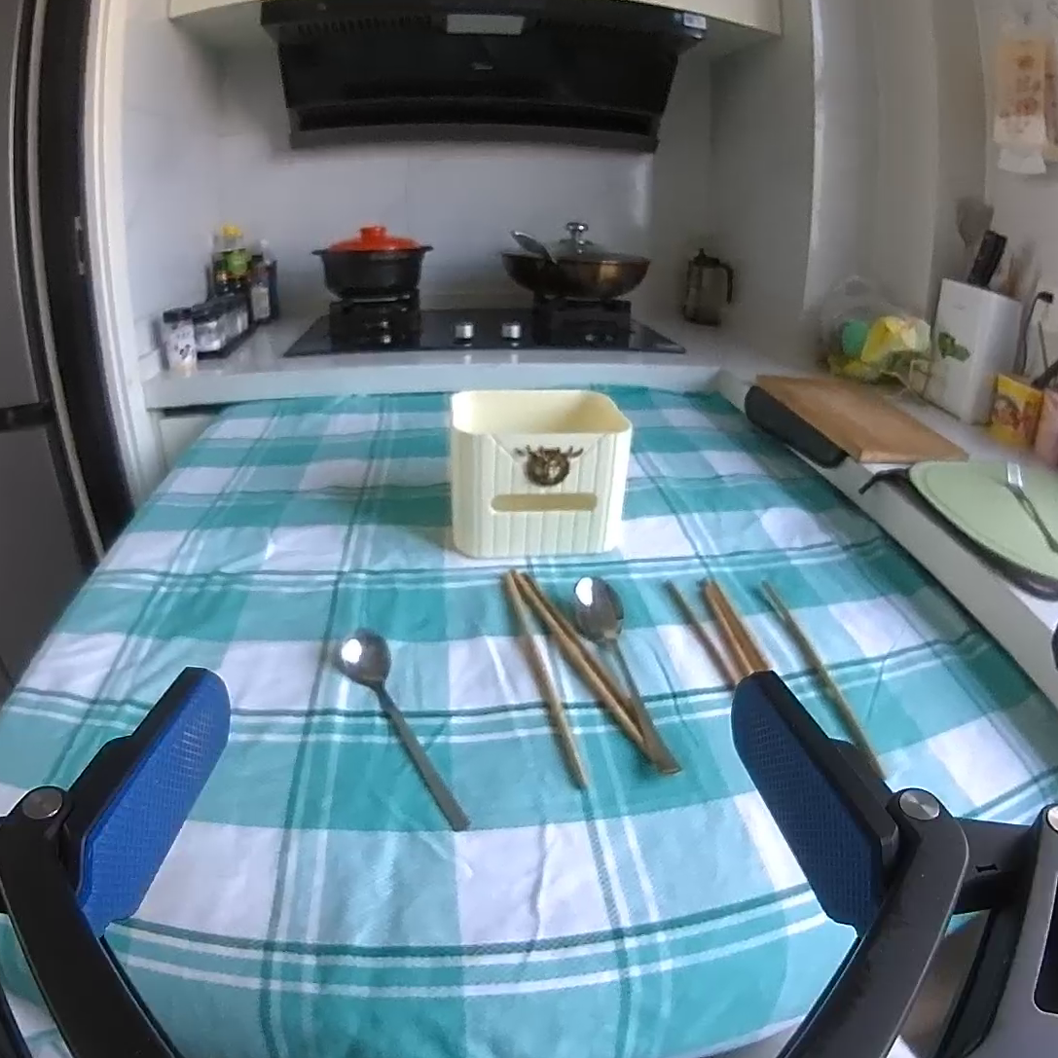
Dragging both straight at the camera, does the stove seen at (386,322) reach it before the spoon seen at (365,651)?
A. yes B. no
B.
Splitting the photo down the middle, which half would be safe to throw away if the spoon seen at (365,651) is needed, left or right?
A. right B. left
A.
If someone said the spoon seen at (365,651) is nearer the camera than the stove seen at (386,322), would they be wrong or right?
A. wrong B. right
B.
